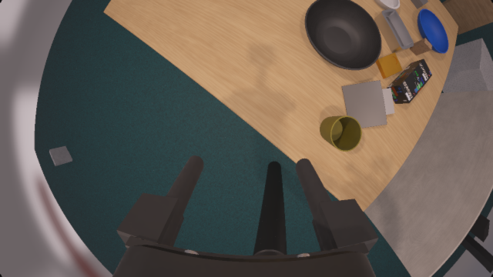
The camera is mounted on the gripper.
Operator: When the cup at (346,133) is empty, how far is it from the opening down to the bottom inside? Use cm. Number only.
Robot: 8
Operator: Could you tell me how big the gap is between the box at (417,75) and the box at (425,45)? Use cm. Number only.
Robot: 3
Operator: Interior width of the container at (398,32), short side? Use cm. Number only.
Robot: 4
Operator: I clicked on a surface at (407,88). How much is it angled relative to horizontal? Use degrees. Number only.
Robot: 1
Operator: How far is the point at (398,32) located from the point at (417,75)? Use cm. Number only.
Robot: 12
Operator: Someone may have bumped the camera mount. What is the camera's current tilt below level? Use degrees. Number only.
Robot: 78
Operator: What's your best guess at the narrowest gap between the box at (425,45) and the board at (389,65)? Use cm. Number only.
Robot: 7
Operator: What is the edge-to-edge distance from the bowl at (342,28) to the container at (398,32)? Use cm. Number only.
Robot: 5
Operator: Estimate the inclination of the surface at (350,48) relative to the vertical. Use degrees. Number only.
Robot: 85
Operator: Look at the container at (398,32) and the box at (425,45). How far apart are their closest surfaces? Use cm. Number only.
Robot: 2
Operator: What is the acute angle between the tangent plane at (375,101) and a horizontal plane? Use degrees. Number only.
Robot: 20
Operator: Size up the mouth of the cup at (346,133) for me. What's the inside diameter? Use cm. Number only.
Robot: 5
